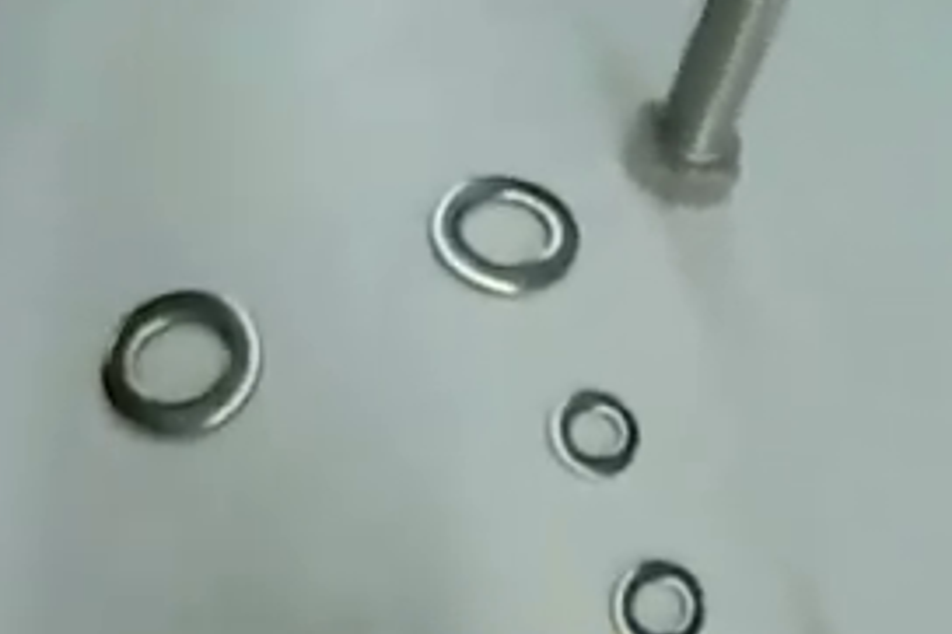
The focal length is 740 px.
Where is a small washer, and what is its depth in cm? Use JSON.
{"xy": [495, 278], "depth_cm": 16.9}
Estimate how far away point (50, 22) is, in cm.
23.7
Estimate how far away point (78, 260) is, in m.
0.18
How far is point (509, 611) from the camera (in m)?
0.13
